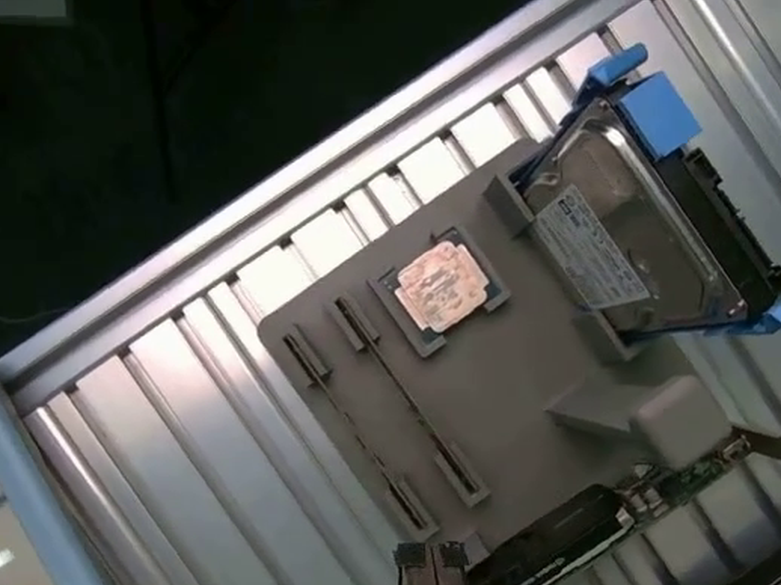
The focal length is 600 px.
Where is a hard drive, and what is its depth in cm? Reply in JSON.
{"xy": [650, 248], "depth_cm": 24.1}
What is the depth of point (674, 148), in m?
0.21
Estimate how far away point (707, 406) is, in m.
0.23
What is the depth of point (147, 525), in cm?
36.7
